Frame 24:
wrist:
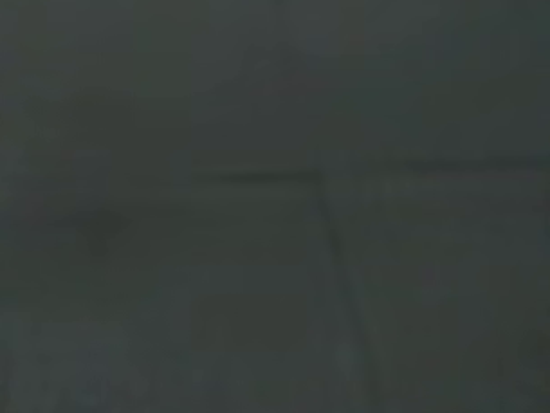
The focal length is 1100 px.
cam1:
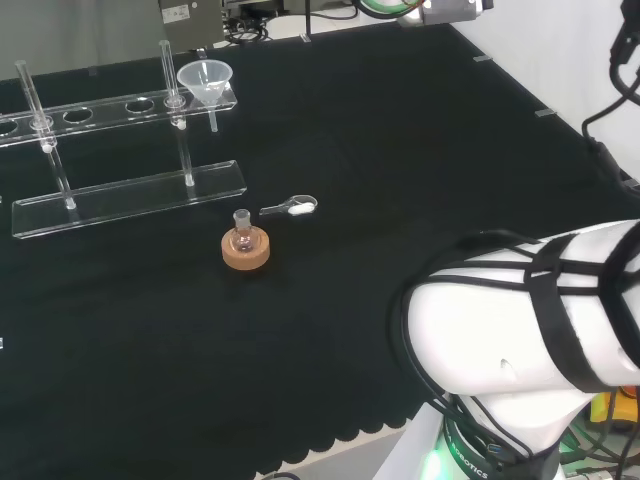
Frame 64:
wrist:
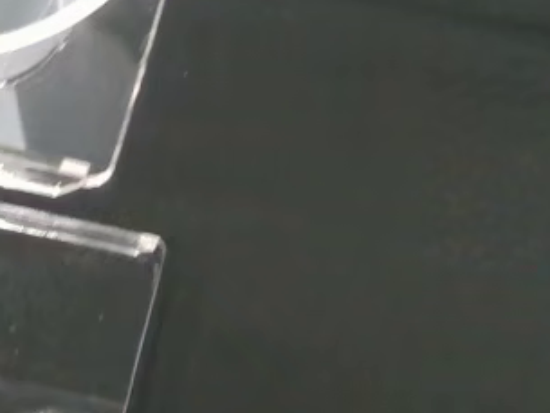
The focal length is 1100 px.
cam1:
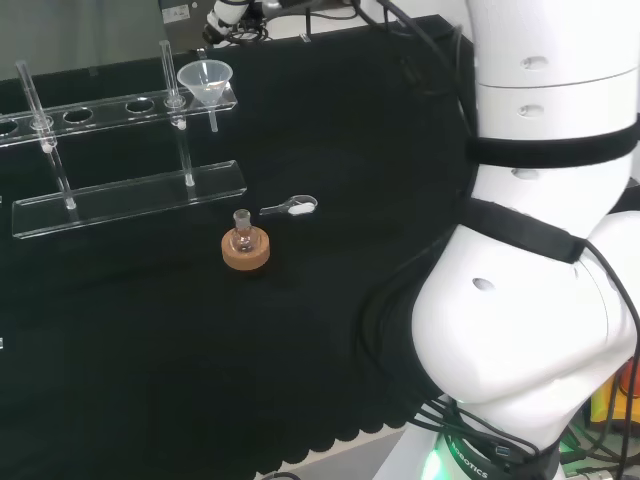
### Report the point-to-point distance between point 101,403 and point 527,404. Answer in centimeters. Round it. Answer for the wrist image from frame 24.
24

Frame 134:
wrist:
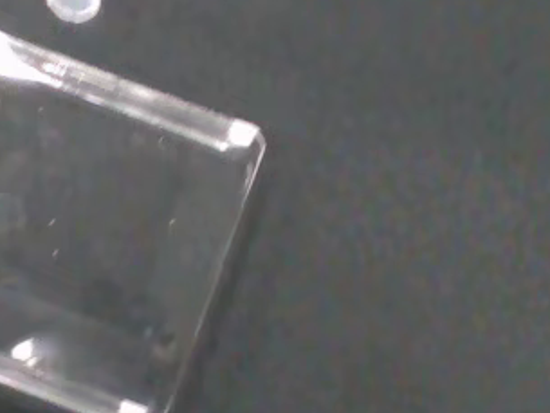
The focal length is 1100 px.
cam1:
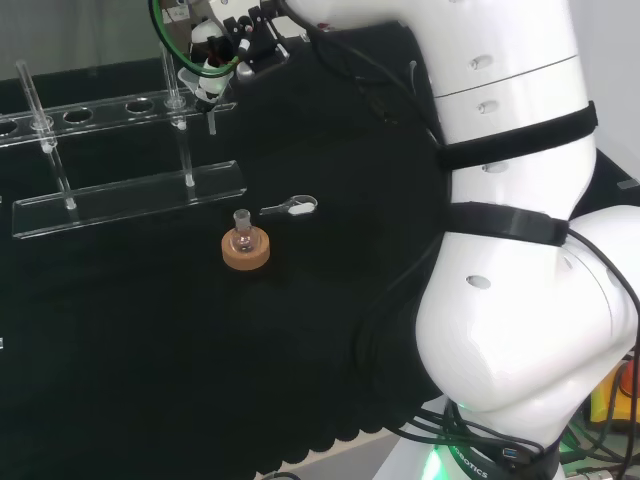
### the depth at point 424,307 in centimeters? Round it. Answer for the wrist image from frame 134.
32

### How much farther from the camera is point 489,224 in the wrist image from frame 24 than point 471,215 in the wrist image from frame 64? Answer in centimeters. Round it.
29

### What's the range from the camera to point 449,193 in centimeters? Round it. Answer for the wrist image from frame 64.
47

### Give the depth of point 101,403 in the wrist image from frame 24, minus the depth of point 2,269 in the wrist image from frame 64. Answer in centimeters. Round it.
19

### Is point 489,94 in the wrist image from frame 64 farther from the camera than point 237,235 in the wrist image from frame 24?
no

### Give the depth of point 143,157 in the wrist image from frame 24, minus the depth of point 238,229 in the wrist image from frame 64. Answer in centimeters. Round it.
35

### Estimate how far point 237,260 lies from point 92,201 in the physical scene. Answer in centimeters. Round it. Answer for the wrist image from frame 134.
4

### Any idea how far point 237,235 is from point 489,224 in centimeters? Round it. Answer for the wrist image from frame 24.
17

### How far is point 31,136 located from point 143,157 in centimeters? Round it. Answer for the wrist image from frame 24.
9

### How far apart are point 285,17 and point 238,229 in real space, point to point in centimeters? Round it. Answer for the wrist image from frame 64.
11

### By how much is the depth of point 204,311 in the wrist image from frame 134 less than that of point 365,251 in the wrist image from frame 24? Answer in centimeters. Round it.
42

